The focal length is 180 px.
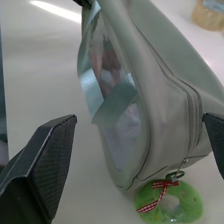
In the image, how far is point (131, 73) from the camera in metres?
0.141

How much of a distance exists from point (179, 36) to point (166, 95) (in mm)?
80

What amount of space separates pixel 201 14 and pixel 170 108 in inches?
19.30

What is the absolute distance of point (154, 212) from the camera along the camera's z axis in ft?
0.701

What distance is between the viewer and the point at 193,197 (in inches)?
8.39

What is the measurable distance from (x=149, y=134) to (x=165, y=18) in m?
0.126

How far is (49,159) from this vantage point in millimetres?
68

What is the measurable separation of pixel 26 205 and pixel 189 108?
10.4 cm

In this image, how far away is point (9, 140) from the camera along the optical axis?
0.282 metres

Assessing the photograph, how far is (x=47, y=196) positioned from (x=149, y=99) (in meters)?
0.088

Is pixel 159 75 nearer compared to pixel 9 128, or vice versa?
pixel 159 75

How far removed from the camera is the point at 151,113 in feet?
0.409

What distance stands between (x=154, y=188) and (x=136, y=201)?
28 millimetres

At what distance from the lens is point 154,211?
214 millimetres

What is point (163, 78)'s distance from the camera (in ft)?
0.453

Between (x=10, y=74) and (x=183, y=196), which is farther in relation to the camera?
(x=10, y=74)

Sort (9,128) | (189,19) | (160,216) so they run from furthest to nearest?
(189,19), (9,128), (160,216)

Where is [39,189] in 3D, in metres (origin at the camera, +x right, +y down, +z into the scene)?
(-0.024, 0.025, 0.061)

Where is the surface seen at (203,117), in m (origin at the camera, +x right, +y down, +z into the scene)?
(0.053, 0.003, 0.103)

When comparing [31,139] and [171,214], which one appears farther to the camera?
[171,214]

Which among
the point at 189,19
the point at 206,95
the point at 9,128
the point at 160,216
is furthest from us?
the point at 189,19

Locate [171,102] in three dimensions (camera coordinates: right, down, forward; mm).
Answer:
(42, -6, 127)

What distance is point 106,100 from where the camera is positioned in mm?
186
